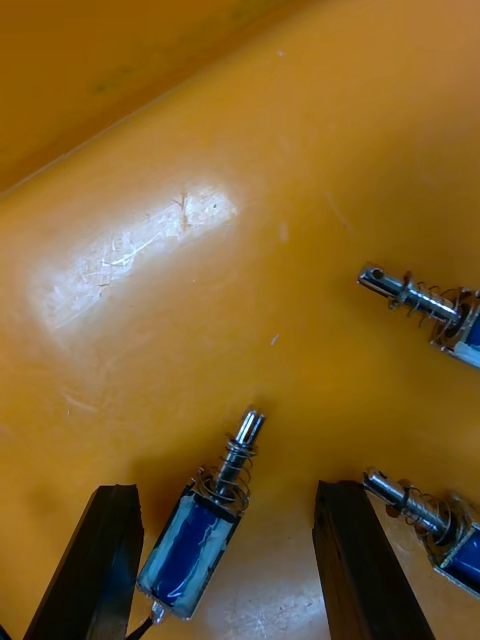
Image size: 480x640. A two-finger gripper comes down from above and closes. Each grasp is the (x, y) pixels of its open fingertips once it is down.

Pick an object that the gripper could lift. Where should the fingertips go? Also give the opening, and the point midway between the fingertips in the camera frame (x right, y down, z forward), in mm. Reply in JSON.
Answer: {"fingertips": [[134, 487], [263, 559]], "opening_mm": 39, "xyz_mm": [-9, 57, 104]}

